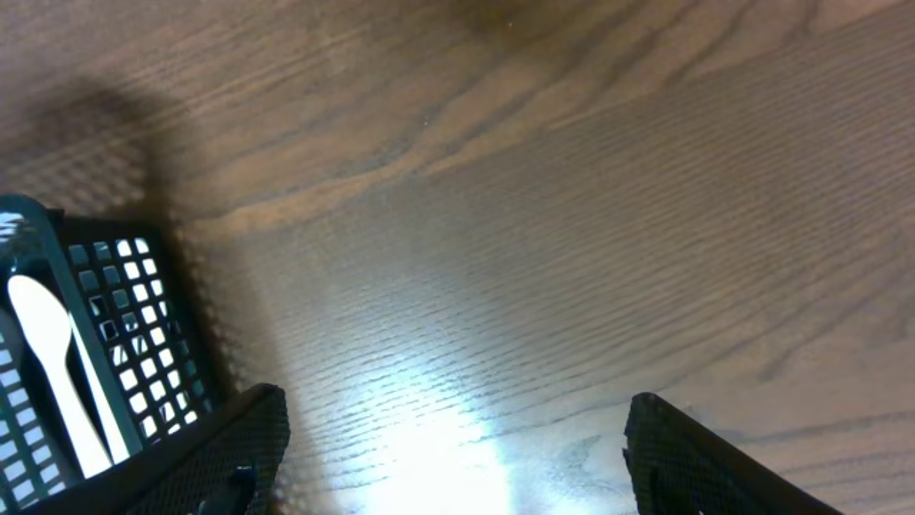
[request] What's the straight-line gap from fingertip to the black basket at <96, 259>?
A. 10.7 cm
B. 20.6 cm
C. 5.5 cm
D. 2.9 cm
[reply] B. 20.6 cm
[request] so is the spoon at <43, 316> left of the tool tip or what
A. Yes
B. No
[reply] A. Yes
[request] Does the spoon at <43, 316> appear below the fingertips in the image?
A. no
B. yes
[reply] A. no
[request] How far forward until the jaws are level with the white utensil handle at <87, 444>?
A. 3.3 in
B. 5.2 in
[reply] B. 5.2 in
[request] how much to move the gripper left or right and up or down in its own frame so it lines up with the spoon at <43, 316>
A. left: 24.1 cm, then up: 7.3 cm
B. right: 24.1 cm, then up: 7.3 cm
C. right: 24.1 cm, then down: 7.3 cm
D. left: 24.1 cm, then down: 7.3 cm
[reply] D. left: 24.1 cm, then down: 7.3 cm
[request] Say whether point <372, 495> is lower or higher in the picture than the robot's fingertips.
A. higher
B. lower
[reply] B. lower
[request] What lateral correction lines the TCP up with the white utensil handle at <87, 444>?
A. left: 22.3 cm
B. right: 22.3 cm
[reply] A. left: 22.3 cm
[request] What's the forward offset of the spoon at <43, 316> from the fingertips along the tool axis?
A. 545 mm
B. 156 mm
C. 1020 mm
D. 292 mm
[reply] B. 156 mm
